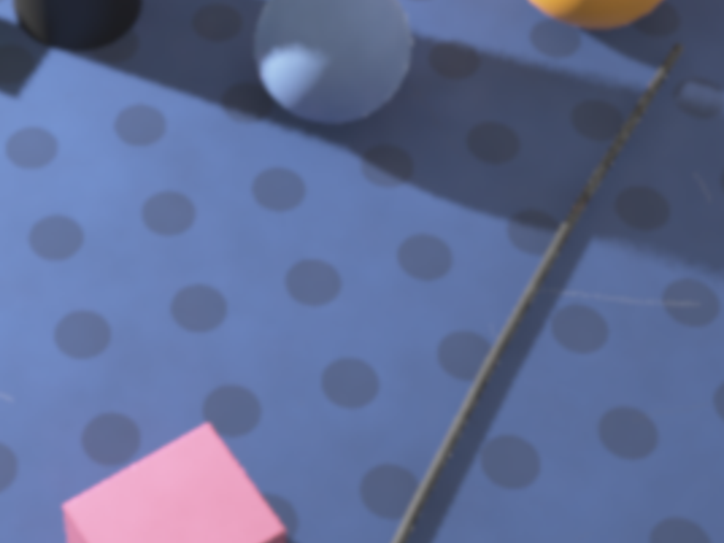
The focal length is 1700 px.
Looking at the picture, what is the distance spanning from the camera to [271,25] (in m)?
0.705

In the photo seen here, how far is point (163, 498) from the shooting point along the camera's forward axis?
0.587 meters

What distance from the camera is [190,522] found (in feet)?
1.914

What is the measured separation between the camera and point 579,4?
74.9cm

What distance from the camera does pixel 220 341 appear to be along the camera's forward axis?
2.231ft
